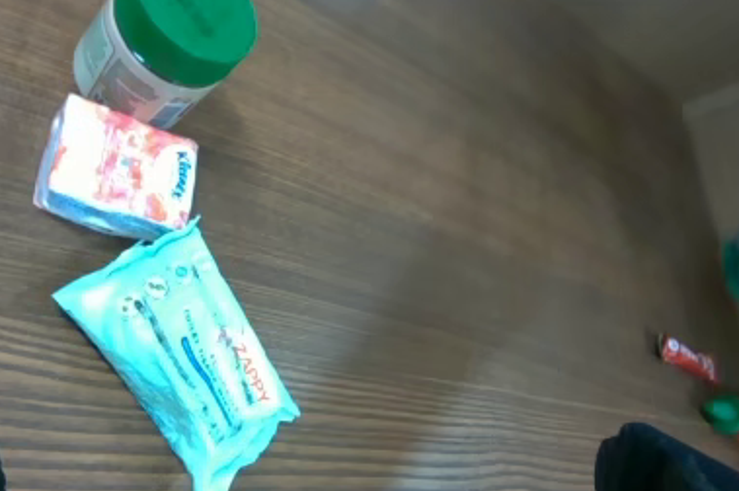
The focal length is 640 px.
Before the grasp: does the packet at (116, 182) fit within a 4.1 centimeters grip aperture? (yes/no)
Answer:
No
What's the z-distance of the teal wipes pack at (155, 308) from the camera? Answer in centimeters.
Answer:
I'd estimate 29.2 centimeters.
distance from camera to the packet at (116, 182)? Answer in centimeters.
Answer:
30.3 centimeters, roughly.
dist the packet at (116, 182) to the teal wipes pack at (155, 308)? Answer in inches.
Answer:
It comes to 2.5 inches.
